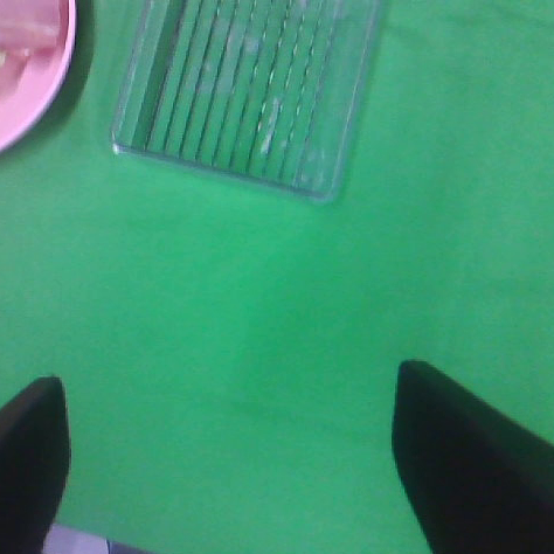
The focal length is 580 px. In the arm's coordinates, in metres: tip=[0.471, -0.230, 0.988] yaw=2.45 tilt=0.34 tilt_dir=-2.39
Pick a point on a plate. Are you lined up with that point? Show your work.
Plate: at (8, 108)
Going straight down, the gripper lands at: (193, 295)
Error right in the image ~ -0.113 m
Error up in the image ~ 0.114 m
Image right, in the arm's axes = (cos(yaw), sin(yaw)) = (cos(2.45), sin(2.45)) = (-0.770, 0.638)
Image up, in the arm's axes = (-sin(yaw), cos(yaw)) = (-0.638, -0.770)
Move = error right * image right + error up * image up = -0.113 * (-0.770, 0.638) + 0.114 * (-0.638, -0.770) = (0.014, -0.160) m
New position = tip + move = (0.471, -0.230) + (0.014, -0.160) = (0.485, -0.390) m
Distance to move = sqrt(0.014**2 + (-0.160)**2) = 0.161 m
Lined up (within 0.02 m)? 0.161 >= 0.02, so no
